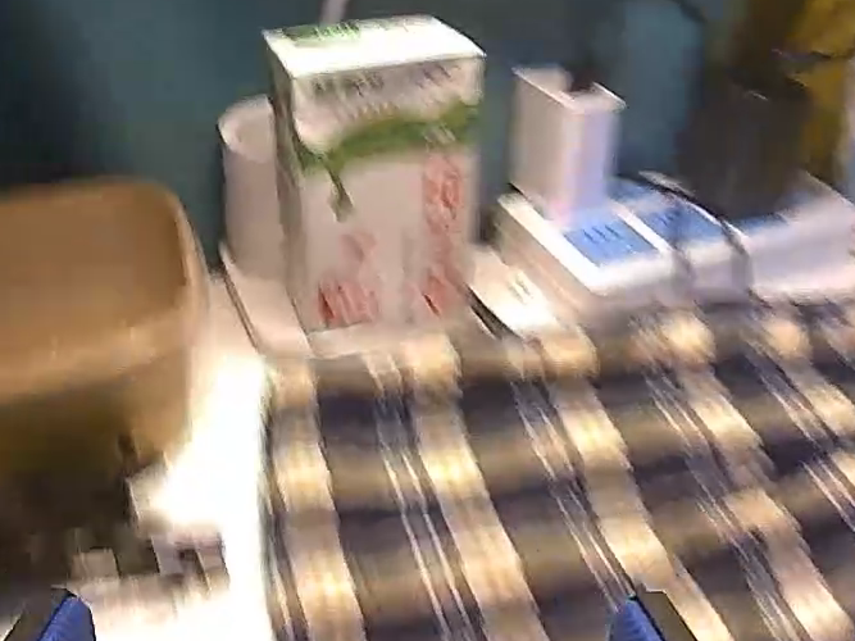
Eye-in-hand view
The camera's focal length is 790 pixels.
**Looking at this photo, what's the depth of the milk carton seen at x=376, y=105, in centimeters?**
23.7 centimeters

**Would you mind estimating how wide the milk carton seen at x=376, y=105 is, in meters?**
0.067 meters

